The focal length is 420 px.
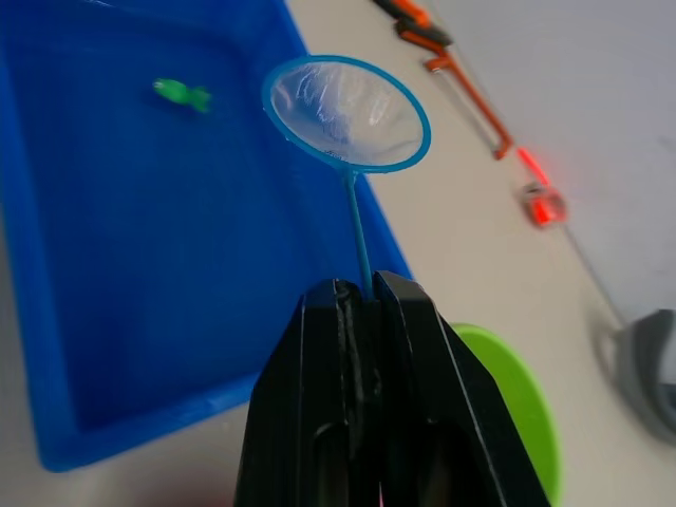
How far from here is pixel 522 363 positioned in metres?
0.283

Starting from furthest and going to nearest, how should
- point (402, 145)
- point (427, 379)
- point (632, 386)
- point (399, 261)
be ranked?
point (632, 386)
point (399, 261)
point (402, 145)
point (427, 379)

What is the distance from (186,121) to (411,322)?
0.827 ft

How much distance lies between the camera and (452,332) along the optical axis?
70 millimetres

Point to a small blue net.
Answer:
(346,113)

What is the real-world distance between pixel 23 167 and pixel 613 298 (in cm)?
67.5

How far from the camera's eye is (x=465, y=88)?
0.578 m

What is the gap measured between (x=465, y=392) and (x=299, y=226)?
0.232m

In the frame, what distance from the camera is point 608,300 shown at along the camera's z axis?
585 millimetres

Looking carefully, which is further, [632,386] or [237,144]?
[632,386]

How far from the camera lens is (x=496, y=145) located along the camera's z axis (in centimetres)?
57.3

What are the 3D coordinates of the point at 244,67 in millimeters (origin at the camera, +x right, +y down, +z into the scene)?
(-70, -137, 308)

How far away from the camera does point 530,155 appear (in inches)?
23.94

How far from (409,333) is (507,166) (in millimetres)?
558

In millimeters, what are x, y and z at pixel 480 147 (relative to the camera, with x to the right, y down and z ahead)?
(187, -136, 545)

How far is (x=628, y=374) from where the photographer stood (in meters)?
0.486

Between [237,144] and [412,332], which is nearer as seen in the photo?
[412,332]

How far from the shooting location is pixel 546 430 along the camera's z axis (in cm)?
27.4
